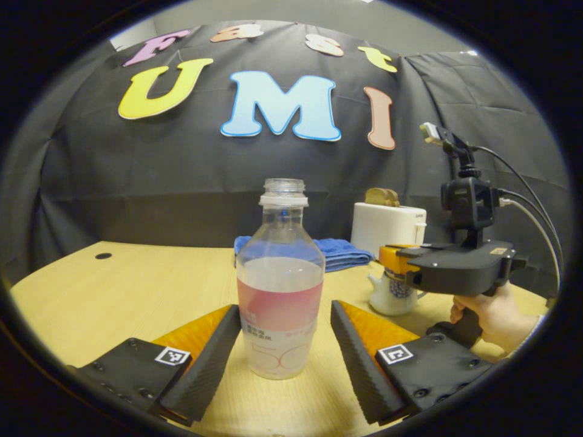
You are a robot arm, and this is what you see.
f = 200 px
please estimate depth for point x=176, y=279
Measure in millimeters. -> 318mm
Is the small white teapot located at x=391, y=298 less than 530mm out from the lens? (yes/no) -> Yes
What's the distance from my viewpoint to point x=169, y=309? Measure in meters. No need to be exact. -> 0.22m
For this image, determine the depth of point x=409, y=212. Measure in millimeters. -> 401mm
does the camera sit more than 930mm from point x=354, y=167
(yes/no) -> No
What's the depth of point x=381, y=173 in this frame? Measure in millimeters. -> 596mm
